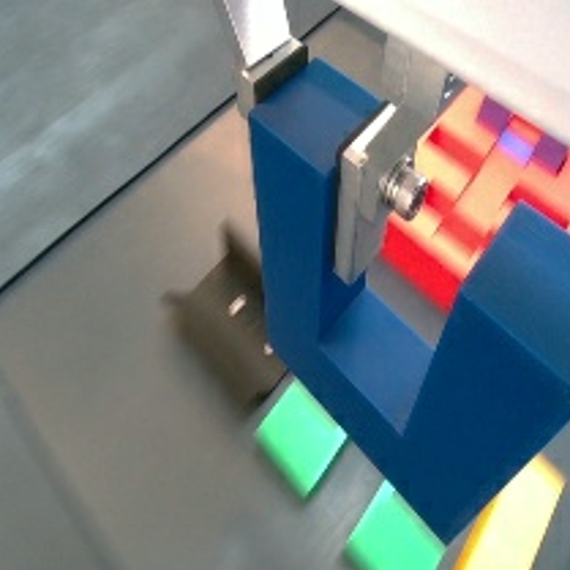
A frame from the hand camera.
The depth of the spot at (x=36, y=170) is 46.8 centimetres.
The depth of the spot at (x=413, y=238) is 43.4 centimetres.
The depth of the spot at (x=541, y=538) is 35.6 centimetres.
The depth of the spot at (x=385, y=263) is 48.0 centimetres.
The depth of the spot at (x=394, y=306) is 45.5 centimetres.
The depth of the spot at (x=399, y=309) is 45.4 centimetres.
